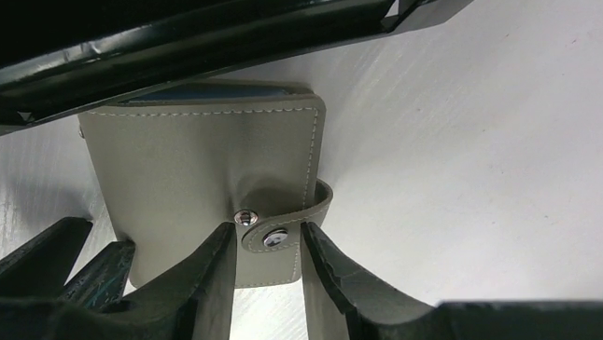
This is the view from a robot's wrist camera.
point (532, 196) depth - 203 millimeters
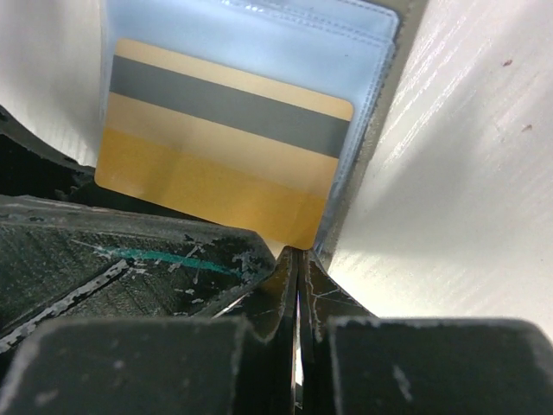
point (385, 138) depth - 123 millimeters
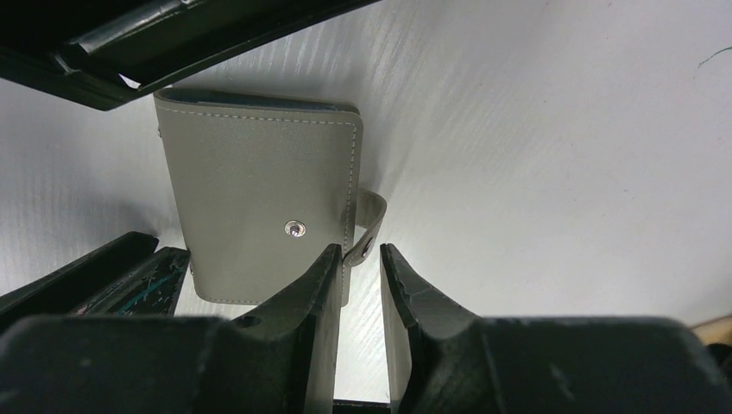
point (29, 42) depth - 85 millimeters
